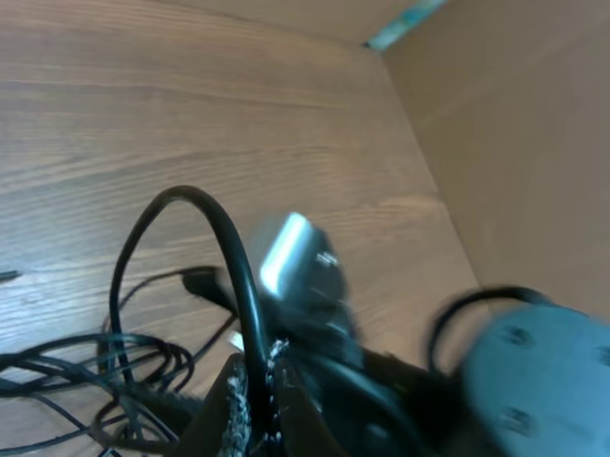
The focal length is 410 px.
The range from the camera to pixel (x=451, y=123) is 95.3 centimeters.
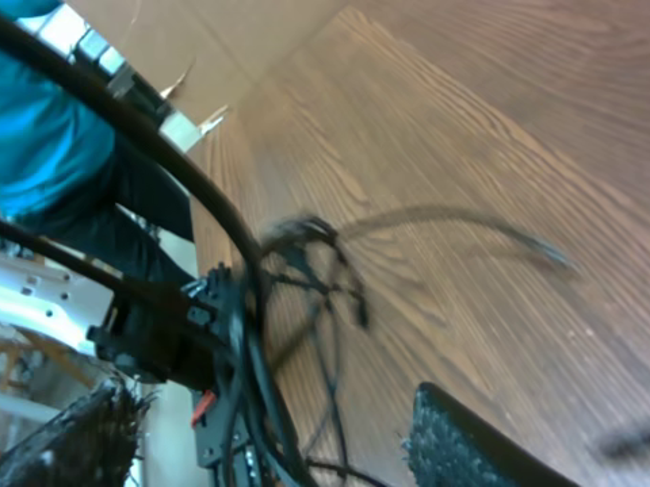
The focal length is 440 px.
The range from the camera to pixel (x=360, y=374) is 40.2 centimeters.
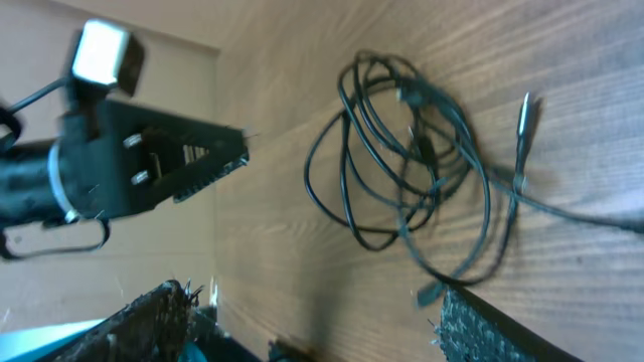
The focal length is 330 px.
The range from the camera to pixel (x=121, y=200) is 18.1 centimeters.
